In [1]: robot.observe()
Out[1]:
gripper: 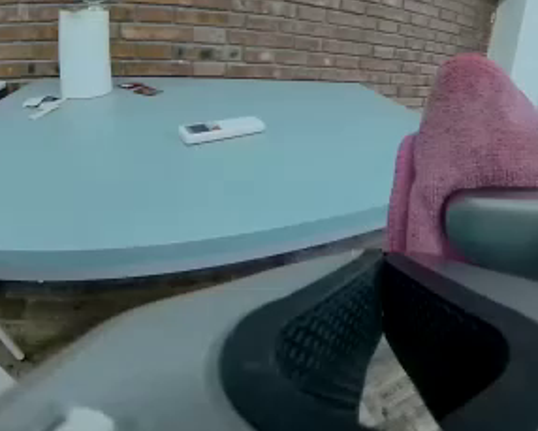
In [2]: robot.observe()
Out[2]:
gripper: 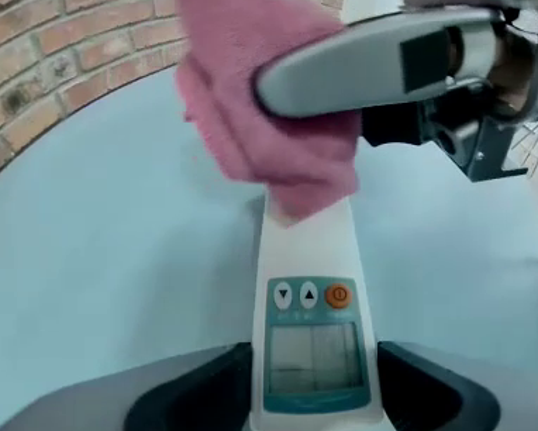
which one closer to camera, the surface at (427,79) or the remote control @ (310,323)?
The surface at (427,79)
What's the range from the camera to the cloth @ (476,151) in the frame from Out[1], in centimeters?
8.5 centimeters
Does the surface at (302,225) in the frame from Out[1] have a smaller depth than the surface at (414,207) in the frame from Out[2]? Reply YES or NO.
NO
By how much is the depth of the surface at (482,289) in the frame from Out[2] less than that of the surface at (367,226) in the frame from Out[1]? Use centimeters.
28.1 centimeters
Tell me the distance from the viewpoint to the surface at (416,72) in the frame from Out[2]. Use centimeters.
6.2 centimeters
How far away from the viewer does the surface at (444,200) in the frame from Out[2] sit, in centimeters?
16.1 centimeters
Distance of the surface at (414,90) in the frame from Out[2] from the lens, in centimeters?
6.7 centimeters
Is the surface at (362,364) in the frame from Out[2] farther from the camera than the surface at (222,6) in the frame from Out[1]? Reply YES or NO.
NO
